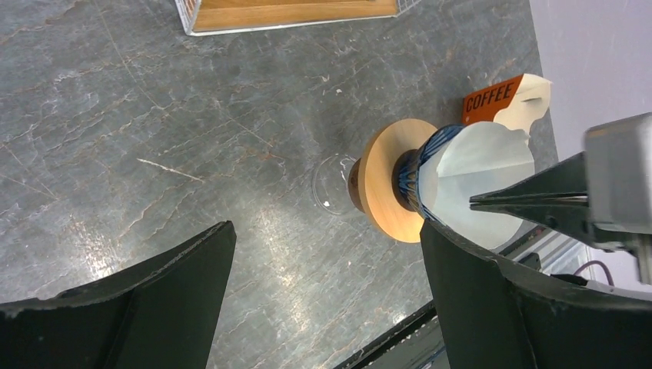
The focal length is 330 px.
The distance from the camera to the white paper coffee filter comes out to 25 centimeters.
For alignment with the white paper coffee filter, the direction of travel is right.
